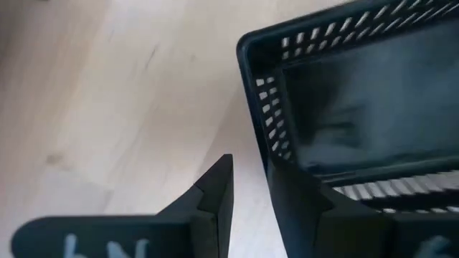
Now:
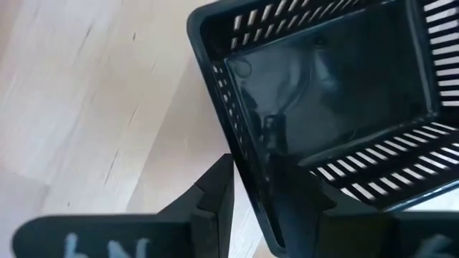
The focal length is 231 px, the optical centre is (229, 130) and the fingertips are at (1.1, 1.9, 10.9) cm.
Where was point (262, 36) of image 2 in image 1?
[315, 49]
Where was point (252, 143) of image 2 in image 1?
[294, 150]
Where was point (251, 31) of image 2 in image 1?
[302, 46]
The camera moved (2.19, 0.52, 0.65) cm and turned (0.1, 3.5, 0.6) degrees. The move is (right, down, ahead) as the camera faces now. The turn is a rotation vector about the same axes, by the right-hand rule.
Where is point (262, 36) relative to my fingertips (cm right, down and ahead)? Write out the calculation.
In image 1: (315, 49)
Lens distortion: small
With the camera's turn undone = (315, 49) rotated by (-0.1, -3.5, -0.6) degrees = (298, 50)
Shift in x = 298 - 262 = 36 px
Pixels from centre = 298 - 229 = 69 px
Depth = (focal length * move right - pixels from centre * move ahead) / shift = (231 * 2.19 - 69 * 0.65) / 36 = (505.89 - 44.85) / 36 = 461.04 / 36 = 12.8 cm
Right of the camera = (x - centre x) * depth / focal length = (262 - 229) * 12.8 / 231 = 1.8 cm
Down from the camera = (y - centre y) * depth / focal length = (36 - 130) * 12.8 / 231 = -5.2 cm
From the fingertips = (right, down, depth) - fingertips = (1.8, -5.2, 12.8) - (1.1, 1.9, 10.9) = (0.7, -7.1, 1.9) cm
Is that point where the fingertips would close? no
